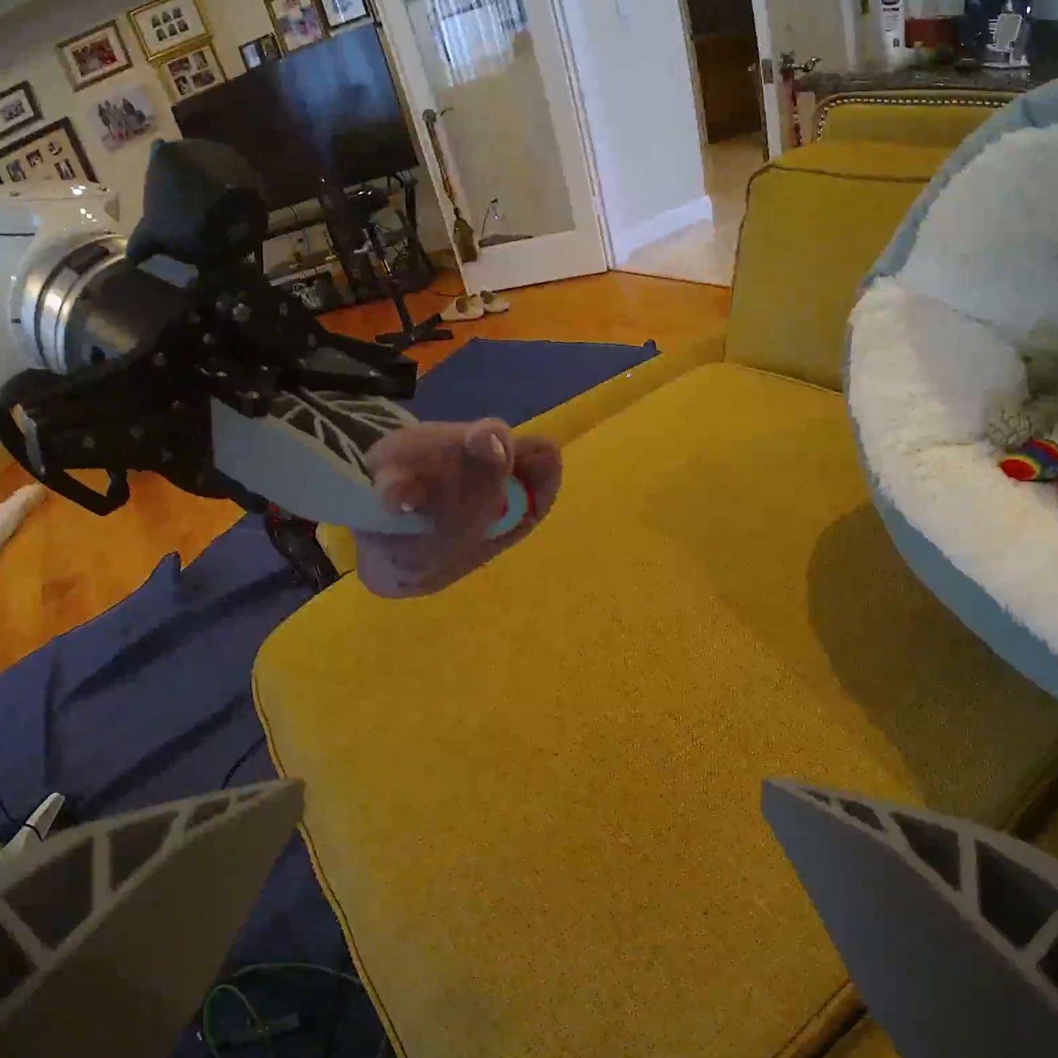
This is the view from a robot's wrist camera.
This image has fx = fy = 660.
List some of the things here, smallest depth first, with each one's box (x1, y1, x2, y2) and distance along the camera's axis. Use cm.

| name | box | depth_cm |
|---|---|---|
| framed picture | [57, 19, 132, 90] | 327.6 |
| flat screen television | [174, 24, 418, 209] | 350.2 |
| framed picture | [86, 81, 161, 152] | 358.5 |
| framed picture | [155, 42, 225, 102] | 366.4 |

